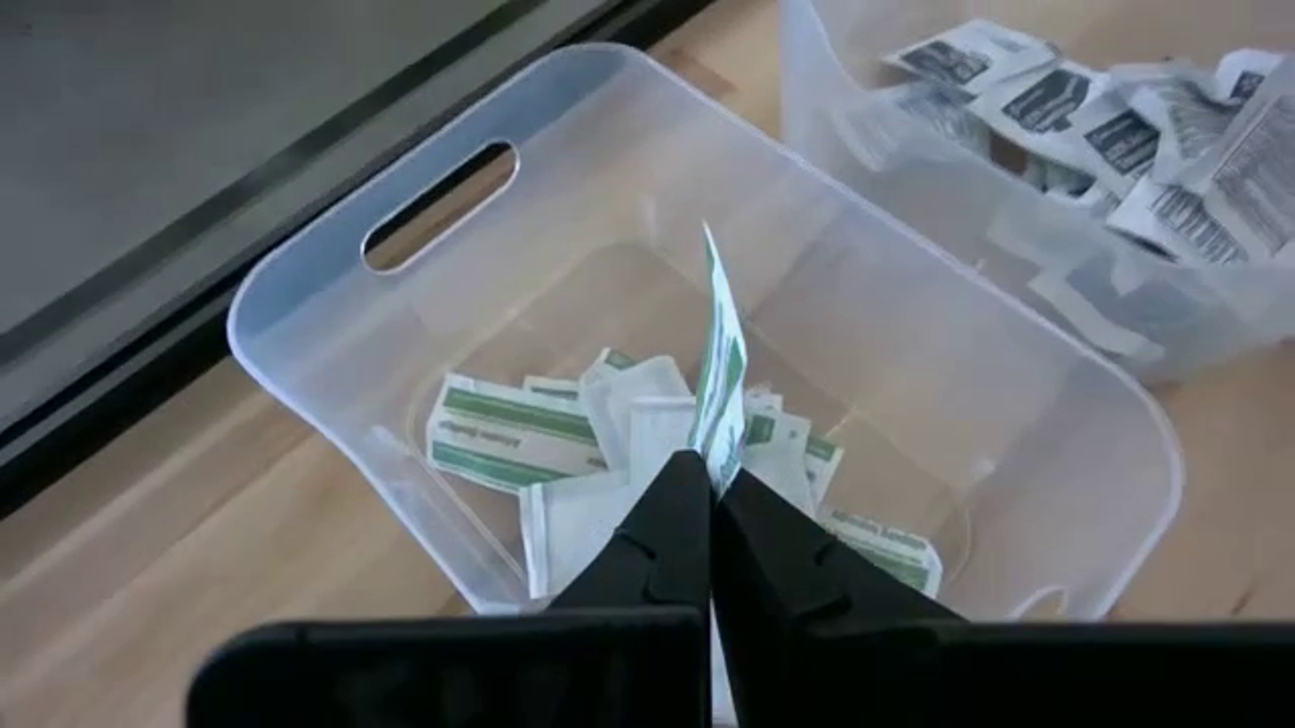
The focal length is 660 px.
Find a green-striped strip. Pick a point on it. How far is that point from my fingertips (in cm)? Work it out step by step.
Where the fingertips would meet: at (713, 484), depth ≈ 11.0 cm
Green-striped strip: at (547, 421), depth ≈ 21.8 cm
Forward = object depth − fingertip depth = 21.8 − 11.0 = 10.8 cm
Right of the fingertips ≈ -4.5 cm
Down from the fingertips ≈ -0.2 cm
Distance = √(forward² + right² + down²) = √(10.8² + (-4.5)² + (-0.2)²) = 11.7 cm
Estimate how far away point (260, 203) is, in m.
0.281
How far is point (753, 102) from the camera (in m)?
0.288
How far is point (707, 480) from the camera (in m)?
0.096
